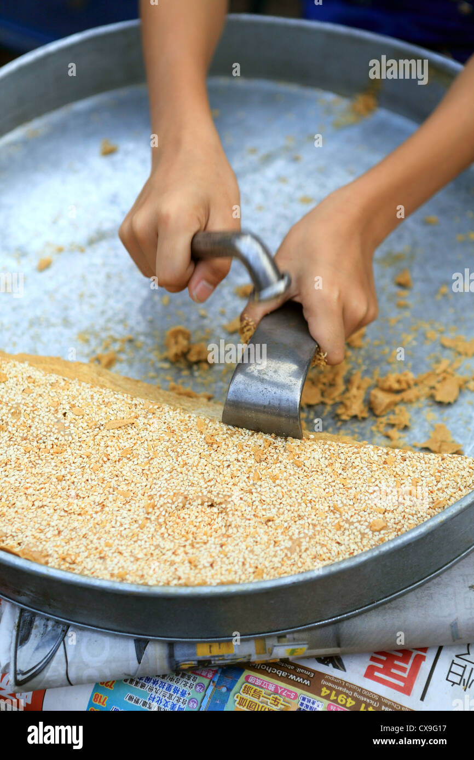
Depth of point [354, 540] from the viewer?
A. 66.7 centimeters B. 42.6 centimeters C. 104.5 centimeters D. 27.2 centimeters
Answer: A
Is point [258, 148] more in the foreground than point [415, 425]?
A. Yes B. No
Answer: B
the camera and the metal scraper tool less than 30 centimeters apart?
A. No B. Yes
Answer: A
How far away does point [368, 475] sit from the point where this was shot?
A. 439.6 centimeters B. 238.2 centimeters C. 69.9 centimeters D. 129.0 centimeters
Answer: C
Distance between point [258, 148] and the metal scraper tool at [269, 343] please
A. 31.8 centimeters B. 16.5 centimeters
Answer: A
